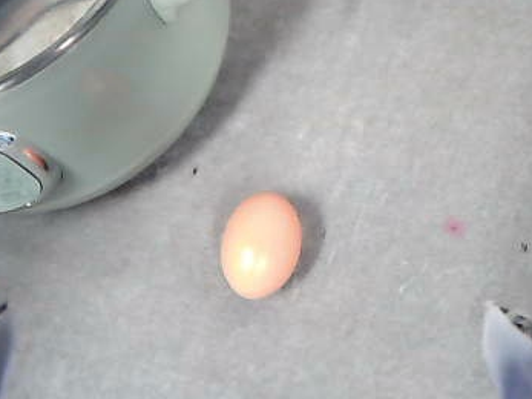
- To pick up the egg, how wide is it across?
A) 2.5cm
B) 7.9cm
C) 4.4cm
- C
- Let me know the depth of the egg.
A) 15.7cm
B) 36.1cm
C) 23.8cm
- B
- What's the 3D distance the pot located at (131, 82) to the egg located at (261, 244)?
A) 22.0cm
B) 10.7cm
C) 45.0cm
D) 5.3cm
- B
